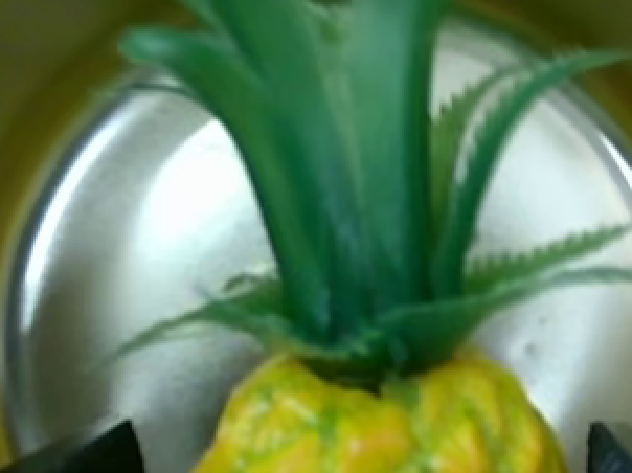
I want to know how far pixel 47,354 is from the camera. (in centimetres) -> About 15.3 centimetres from the camera.
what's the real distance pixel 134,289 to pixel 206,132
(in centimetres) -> Roughly 3.1 centimetres.
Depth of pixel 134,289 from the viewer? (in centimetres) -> Depth: 15.2 centimetres.
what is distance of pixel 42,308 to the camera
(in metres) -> I'd say 0.152 metres.
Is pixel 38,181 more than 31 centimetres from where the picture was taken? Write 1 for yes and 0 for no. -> 0
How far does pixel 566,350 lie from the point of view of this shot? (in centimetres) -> Around 14.6 centimetres.
